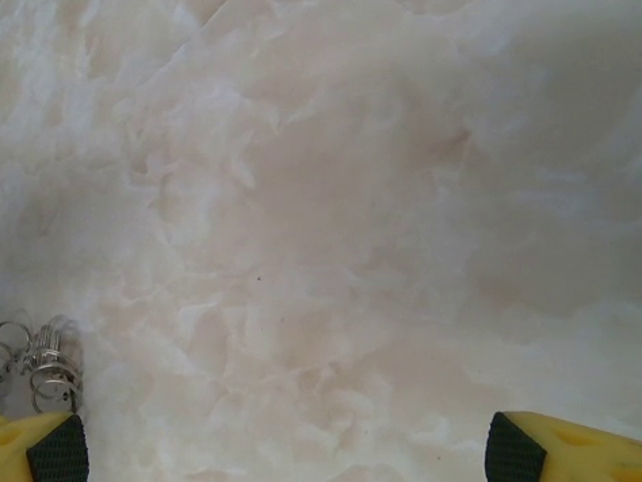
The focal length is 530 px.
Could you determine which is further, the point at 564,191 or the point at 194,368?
the point at 194,368

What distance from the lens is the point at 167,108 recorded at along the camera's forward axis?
251mm

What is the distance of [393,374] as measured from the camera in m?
0.17

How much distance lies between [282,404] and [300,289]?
41mm

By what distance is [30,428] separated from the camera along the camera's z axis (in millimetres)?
80

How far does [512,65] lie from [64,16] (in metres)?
0.28

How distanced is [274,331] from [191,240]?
0.06 m

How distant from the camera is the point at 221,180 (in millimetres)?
224

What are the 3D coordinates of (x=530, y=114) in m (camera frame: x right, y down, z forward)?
(0.061, -0.037, 0.160)

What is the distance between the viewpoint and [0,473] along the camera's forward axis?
0.221ft

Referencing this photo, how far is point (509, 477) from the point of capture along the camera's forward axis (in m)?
0.09

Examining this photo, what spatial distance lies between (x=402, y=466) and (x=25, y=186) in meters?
0.28

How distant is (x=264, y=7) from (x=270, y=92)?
0.04m

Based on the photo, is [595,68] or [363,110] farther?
[363,110]

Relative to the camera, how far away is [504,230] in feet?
0.52

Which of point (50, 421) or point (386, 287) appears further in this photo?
point (386, 287)

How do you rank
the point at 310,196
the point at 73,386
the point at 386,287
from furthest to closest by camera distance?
the point at 73,386, the point at 310,196, the point at 386,287

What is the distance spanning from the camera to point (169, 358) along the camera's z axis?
0.733 ft

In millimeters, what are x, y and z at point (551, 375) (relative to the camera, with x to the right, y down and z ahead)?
(61, 36, 146)

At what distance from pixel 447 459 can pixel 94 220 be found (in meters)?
0.20

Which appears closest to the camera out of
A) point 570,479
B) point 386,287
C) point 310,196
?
point 570,479

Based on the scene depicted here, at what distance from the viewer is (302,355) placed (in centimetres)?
18.8

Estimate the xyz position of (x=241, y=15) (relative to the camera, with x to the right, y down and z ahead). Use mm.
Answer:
(-35, -100, 233)
